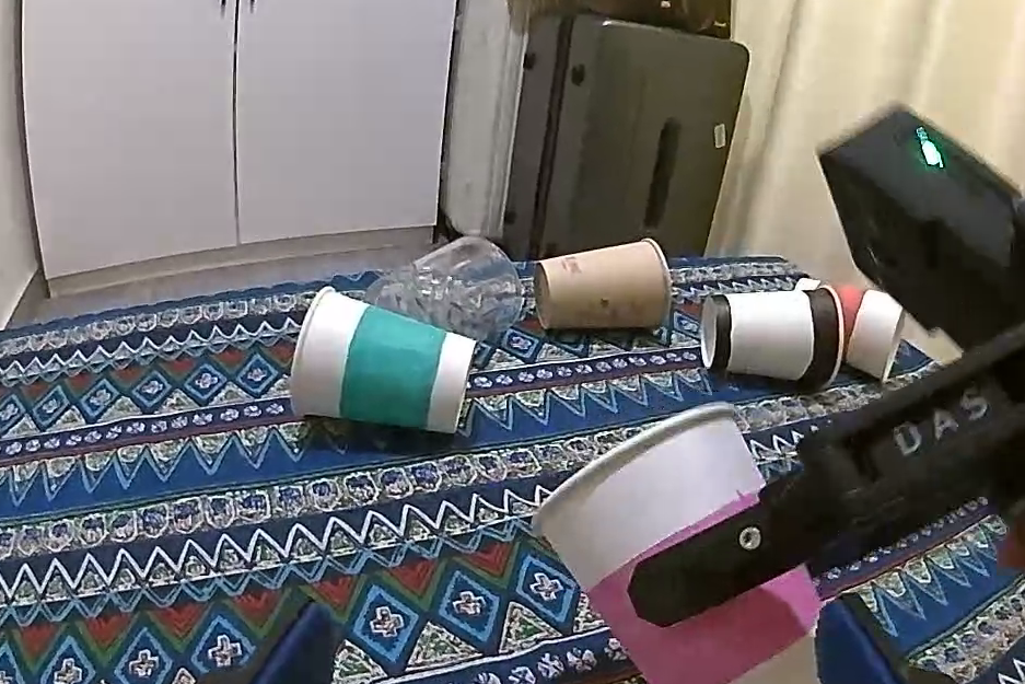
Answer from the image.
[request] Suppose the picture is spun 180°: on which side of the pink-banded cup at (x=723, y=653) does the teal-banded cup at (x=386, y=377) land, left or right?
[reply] Right
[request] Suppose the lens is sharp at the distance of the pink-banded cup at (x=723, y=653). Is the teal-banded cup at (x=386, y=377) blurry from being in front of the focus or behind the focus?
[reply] Behind the focus
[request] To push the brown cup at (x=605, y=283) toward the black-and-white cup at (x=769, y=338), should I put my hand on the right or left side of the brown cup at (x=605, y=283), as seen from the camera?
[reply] Left
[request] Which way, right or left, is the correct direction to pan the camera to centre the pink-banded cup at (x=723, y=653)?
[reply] Right
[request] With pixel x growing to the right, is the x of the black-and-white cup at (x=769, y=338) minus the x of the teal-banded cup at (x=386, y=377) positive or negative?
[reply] Positive
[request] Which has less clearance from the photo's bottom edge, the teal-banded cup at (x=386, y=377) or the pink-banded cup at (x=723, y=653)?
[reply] The pink-banded cup
